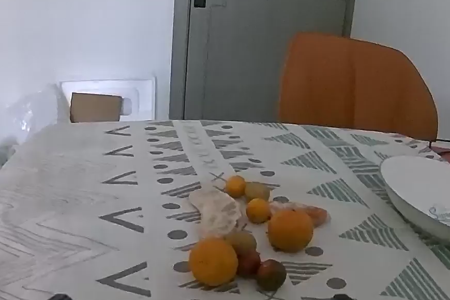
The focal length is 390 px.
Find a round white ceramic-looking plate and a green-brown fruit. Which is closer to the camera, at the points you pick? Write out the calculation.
Round white ceramic-looking plate: pixel (437, 195), depth ≈ 46.2 cm
Green-brown fruit: pixel (271, 277), depth ≈ 29.9 cm
Compare the depths: 29.9 < 46.2
Closer: green-brown fruit
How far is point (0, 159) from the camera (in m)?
1.598
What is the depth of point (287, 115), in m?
0.828
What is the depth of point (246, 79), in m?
1.802
